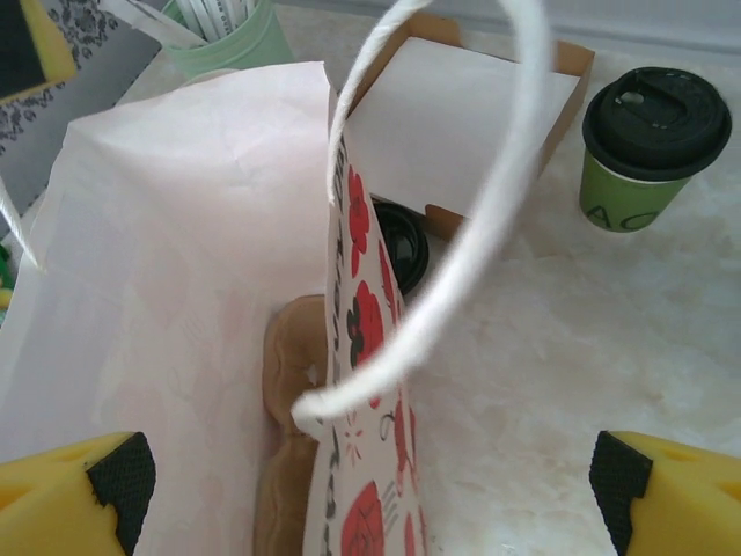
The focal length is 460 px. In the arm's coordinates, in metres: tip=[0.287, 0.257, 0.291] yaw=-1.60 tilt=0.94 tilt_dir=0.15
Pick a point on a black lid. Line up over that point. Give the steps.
Black lid: pixel (657, 126)
Spot straight below the gripper: (460, 497)
Gap right in the picture ≈ 0.155 m
Gap up in the picture ≈ 0.212 m
Picture right, in the arm's axes = (cos(yaw), sin(yaw)) = (cos(-1.60), sin(-1.60)) = (-0.029, -1.000)
Picture up, in the arm's axes = (-sin(yaw), cos(yaw)) = (1.000, -0.029)
Move = gap right * picture right + gap up * picture up = 0.155 * (-0.029, -1.000) + 0.212 * (1.000, -0.029) = (0.208, -0.161) m
New position = tip + move = (0.287, 0.257) + (0.208, -0.161) = (0.495, 0.096) m
Distance to move = sqrt(0.208^2 + (-0.161)^2) = 0.263 m
Lined up to begin with (within 0.02 m)? 0.263 >= 0.02, so no
